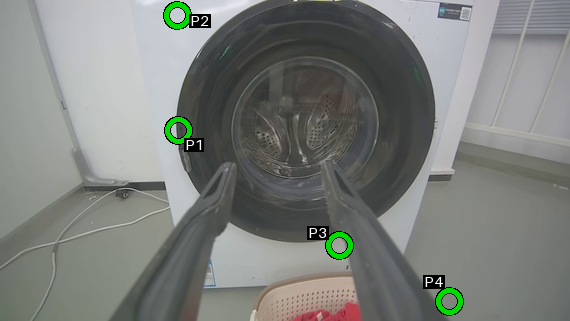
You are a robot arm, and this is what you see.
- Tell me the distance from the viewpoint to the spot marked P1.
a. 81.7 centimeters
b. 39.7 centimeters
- b
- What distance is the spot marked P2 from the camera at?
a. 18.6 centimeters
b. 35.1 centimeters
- b
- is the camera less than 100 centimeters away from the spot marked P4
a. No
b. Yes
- b
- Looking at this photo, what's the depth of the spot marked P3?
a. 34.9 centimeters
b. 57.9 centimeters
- b
